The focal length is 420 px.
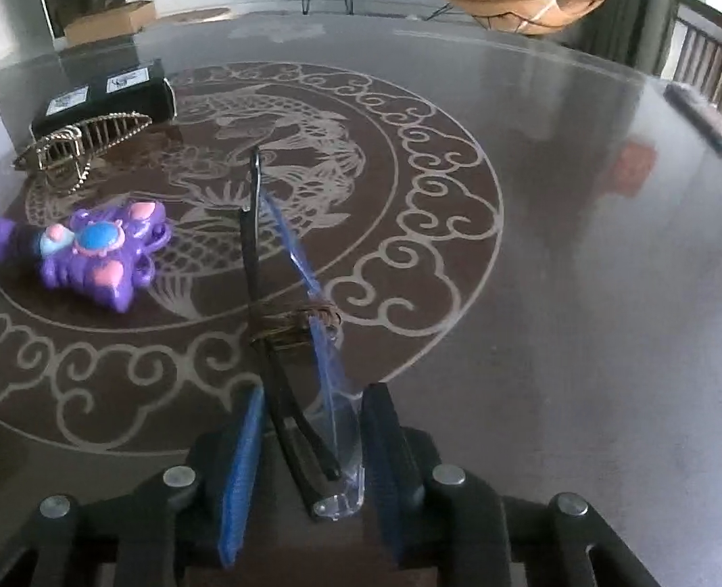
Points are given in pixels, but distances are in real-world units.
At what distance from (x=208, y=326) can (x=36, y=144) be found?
0.17 meters

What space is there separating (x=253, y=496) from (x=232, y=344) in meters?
0.05

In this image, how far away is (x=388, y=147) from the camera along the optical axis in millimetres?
225

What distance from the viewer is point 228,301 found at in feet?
0.50

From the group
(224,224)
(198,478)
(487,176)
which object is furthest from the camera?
(487,176)

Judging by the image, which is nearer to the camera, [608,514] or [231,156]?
[608,514]

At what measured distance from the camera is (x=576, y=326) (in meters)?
0.15

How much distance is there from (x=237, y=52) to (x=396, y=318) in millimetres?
329

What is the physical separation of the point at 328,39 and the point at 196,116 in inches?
7.61

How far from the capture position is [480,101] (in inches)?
10.87

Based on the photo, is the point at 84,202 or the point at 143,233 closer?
the point at 143,233

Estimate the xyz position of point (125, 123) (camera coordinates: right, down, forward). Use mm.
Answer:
(-148, -111, 220)

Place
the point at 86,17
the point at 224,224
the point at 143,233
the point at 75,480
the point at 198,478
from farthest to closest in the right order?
the point at 86,17 > the point at 224,224 > the point at 143,233 > the point at 75,480 > the point at 198,478

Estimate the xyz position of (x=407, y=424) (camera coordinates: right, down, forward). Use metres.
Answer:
(0.015, 0.041, 0.125)

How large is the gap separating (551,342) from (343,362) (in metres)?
0.08

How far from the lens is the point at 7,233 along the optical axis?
0.14 metres

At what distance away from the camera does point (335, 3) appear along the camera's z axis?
2207 mm

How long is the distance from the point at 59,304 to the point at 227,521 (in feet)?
0.45

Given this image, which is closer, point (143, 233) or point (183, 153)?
point (143, 233)

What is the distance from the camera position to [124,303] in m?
0.14

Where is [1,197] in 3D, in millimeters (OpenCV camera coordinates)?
(-236, -65, 194)

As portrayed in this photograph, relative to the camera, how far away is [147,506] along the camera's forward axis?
0.204 feet

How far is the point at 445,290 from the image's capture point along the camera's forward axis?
16.0 cm
